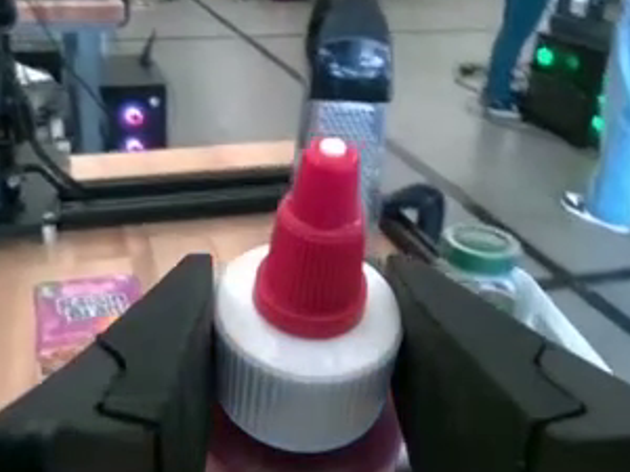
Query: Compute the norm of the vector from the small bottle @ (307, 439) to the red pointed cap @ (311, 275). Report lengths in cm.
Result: As the crow flies, the small bottle @ (307, 439) to the red pointed cap @ (311, 275) is 2.2 cm.
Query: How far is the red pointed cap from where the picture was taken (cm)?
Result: The range from the camera to the red pointed cap is 8.5 cm.
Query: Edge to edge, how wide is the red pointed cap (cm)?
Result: The true width of the red pointed cap is 1.1 cm.
